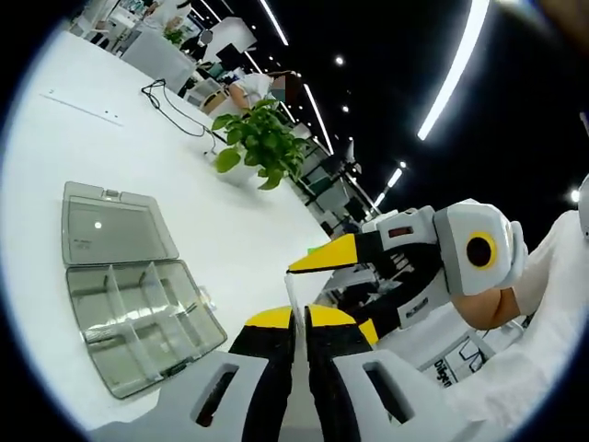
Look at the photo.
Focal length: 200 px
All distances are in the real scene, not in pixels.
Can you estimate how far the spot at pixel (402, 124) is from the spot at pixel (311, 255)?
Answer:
Roughly 3.893 meters.
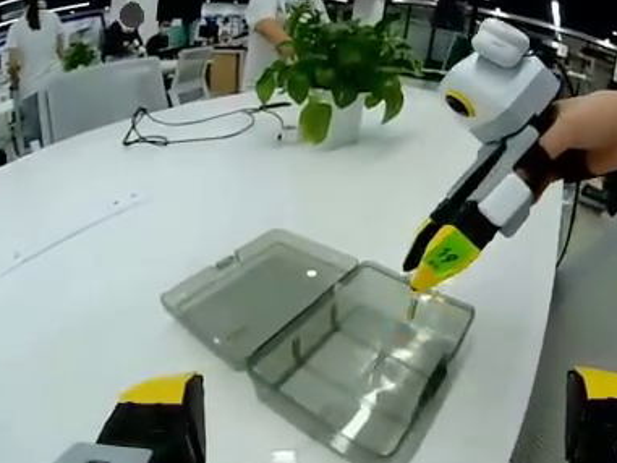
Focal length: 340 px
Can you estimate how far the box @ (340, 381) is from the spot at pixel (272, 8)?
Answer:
Roughly 1.572 meters.
